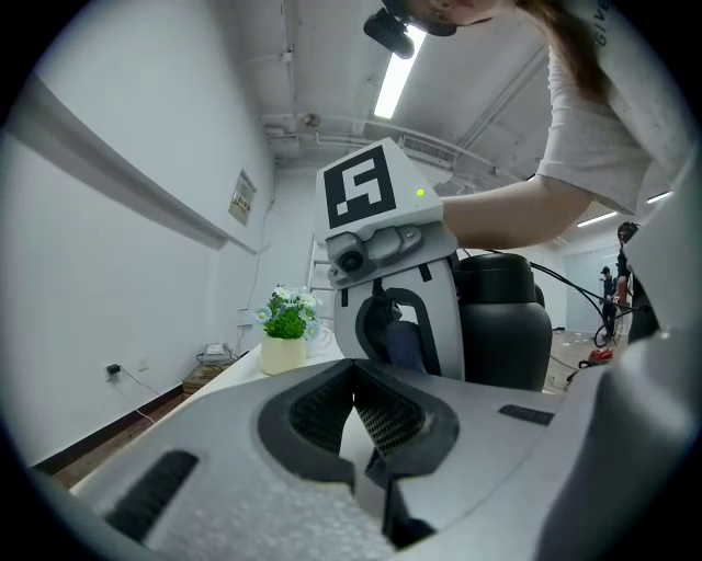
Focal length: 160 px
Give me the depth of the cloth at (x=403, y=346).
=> About 10.9 centimeters.
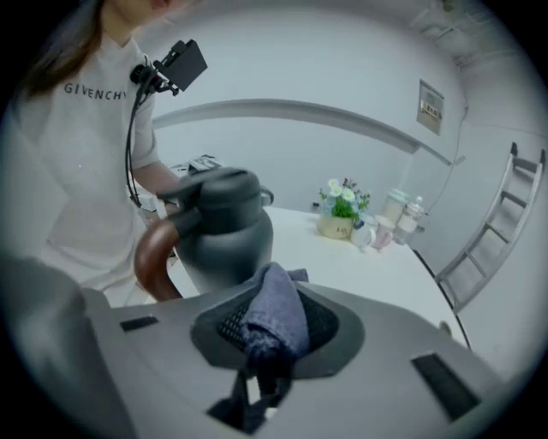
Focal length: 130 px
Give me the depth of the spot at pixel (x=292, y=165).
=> About 143.3 centimeters.
